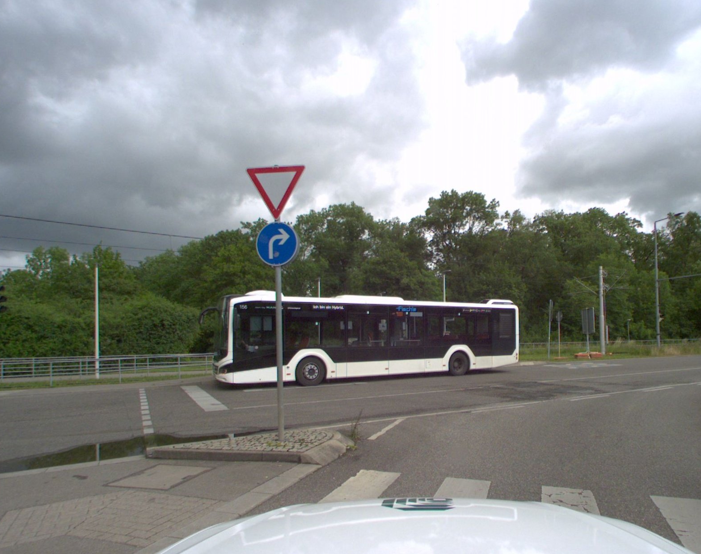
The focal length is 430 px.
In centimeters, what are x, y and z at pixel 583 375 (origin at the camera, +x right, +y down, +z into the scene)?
(899, 368, 1525)

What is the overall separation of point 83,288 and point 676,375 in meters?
53.2

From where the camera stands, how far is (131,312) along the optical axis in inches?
1387

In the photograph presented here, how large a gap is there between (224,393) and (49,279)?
1896 inches

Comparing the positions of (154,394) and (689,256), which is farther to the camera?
(689,256)

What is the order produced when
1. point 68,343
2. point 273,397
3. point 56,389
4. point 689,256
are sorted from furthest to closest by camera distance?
1. point 689,256
2. point 68,343
3. point 56,389
4. point 273,397

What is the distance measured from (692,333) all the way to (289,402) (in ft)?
234

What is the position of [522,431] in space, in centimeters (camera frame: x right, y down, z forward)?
(284, 248, 656)

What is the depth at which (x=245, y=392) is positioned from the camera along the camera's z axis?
12912mm

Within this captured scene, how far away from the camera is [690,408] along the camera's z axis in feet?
25.4

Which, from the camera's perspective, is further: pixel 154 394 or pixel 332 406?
pixel 154 394

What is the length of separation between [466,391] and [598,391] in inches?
141

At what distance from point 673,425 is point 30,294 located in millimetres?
55771

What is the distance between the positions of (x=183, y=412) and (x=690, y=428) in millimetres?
9682

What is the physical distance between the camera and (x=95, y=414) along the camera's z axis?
9691mm

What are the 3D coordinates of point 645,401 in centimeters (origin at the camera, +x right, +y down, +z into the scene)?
(671, 275, 874)

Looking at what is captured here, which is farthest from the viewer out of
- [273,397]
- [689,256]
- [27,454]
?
[689,256]

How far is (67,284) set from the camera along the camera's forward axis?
50.3m

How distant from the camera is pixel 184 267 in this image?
7014cm

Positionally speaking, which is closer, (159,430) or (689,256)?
(159,430)

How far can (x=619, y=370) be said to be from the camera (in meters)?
17.2

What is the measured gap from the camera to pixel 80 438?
292 inches

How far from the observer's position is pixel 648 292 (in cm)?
5693
